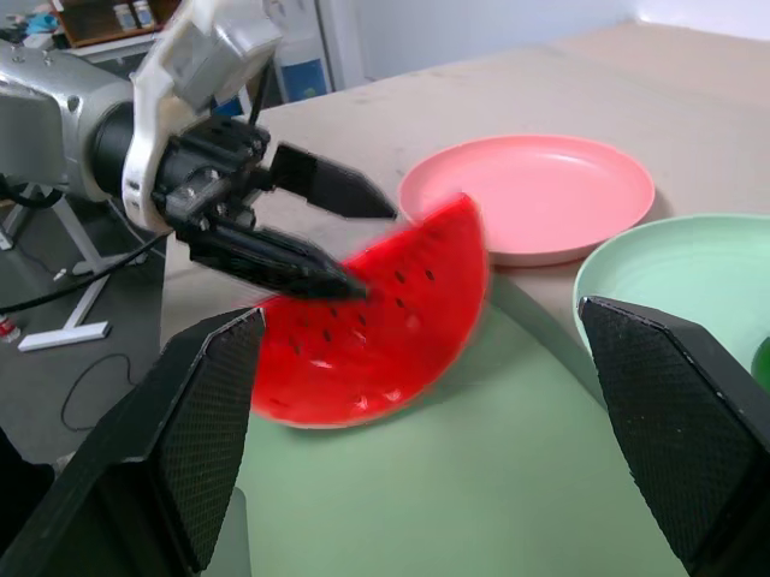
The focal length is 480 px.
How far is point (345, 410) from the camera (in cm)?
23.7
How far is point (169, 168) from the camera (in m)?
0.218
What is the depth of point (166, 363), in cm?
7.0
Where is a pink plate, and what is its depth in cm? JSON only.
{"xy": [551, 195], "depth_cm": 38.0}
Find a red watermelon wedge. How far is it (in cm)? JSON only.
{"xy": [341, 363], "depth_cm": 23.5}
